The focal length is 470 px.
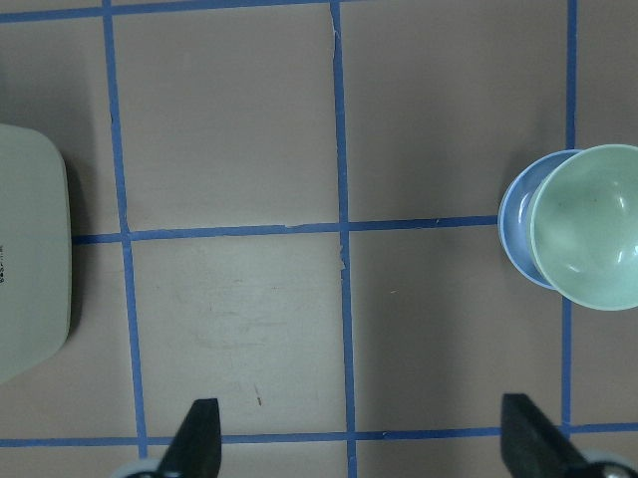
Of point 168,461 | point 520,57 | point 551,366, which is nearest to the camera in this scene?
point 168,461

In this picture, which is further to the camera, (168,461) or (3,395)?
(3,395)

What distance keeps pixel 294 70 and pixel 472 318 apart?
33.0 cm

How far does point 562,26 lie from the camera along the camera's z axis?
466 millimetres

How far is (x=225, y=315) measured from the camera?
52.8cm

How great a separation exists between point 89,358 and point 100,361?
0.013m

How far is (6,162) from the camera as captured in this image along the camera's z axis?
0.410 m

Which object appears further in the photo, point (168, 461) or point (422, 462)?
point (422, 462)

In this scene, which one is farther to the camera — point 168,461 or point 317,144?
point 317,144

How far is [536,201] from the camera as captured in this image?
0.403 m

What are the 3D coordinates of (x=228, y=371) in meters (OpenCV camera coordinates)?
(-0.114, 0.155, 0.538)

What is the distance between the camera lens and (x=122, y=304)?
0.529 m

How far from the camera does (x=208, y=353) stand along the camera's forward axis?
535mm

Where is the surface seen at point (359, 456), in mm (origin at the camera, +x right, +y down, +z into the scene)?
(38, 260, 552)

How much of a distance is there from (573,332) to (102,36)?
0.599m

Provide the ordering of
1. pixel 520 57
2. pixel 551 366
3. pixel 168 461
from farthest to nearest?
pixel 551 366
pixel 520 57
pixel 168 461

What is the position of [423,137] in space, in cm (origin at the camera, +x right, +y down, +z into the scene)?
(10.1, -10.5, 49.0)

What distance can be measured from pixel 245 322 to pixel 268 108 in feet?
0.778

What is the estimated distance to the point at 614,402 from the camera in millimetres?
531

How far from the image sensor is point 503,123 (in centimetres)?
48.5

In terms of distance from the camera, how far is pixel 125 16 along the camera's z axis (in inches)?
18.80

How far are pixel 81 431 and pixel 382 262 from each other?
41.2cm

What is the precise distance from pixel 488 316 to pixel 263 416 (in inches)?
11.17
